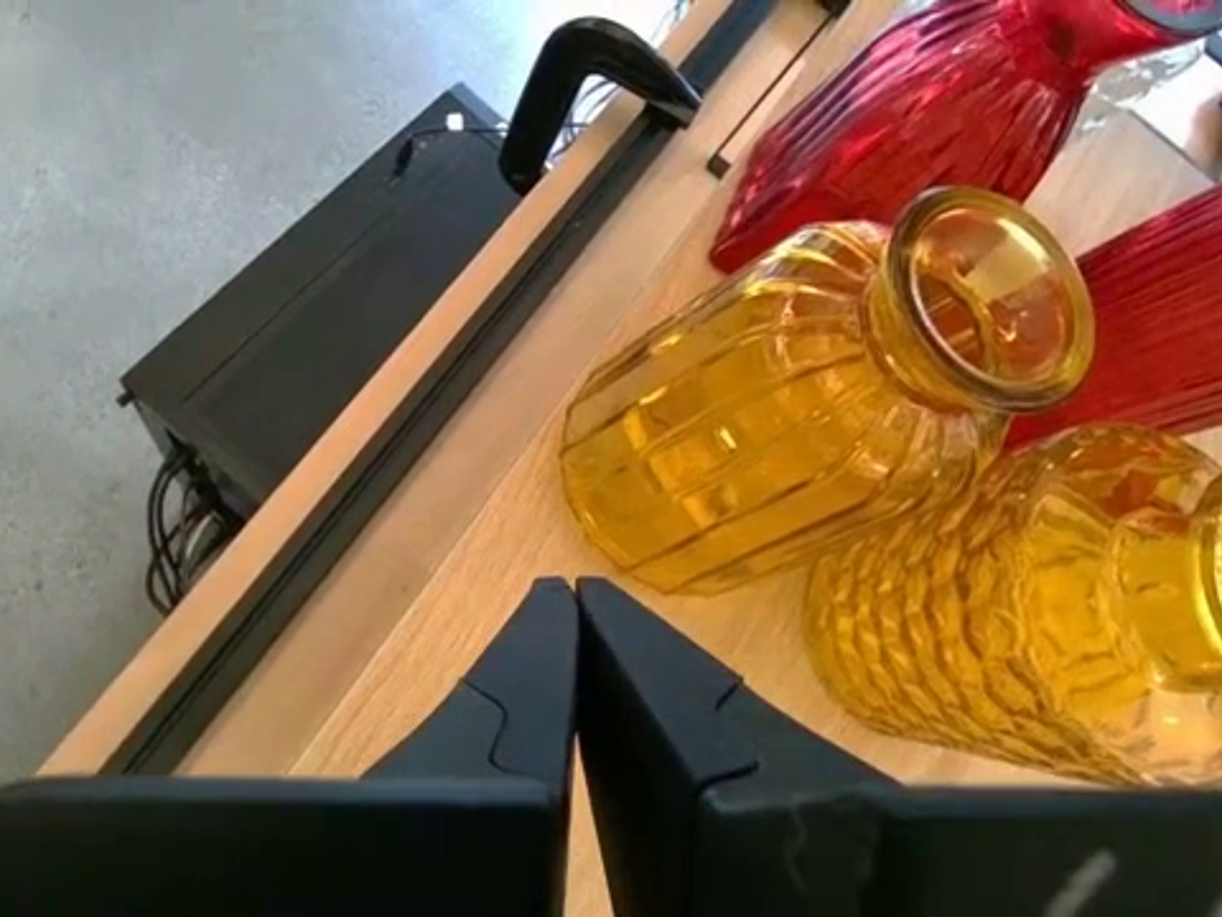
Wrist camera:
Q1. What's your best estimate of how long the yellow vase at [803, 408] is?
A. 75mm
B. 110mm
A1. B

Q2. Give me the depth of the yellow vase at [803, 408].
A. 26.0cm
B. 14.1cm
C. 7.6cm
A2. B

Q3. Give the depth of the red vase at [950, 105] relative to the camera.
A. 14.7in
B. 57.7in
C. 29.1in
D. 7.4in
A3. D

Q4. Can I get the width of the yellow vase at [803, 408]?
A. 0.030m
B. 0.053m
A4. B

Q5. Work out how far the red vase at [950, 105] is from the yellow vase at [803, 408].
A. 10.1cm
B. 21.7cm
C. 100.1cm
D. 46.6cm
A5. A

